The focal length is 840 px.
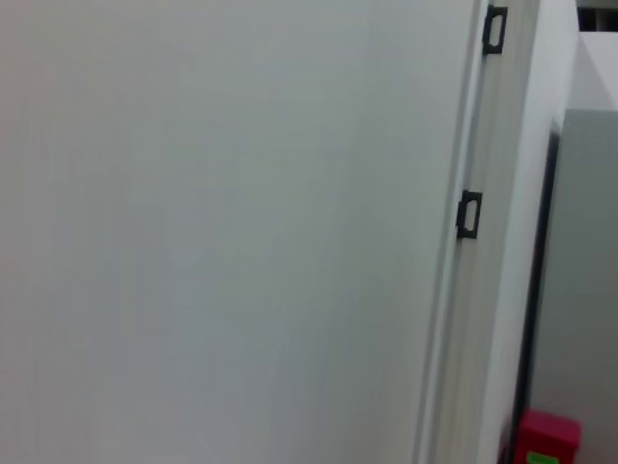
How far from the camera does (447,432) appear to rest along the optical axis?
89.44 inches

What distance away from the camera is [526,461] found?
2.917 m

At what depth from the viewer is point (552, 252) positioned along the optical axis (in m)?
3.228

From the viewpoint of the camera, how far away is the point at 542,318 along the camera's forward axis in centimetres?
322.3

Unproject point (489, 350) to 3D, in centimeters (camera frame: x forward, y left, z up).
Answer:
(225.7, -47.2, -31.1)

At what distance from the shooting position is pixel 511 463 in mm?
2969

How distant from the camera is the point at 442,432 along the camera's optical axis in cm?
227.4

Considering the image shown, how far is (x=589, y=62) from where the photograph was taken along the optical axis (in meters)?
3.442

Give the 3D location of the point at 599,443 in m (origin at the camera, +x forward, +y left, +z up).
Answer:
(3.160, -1.052, -0.772)

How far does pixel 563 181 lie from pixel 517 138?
1.060 metres

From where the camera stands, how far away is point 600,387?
3.170 metres

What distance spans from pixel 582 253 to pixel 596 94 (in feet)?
2.212

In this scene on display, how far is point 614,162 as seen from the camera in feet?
10.510

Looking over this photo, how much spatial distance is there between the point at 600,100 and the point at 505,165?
1374 millimetres

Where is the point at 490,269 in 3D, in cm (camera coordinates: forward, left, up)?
(226.2, -47.8, -10.0)
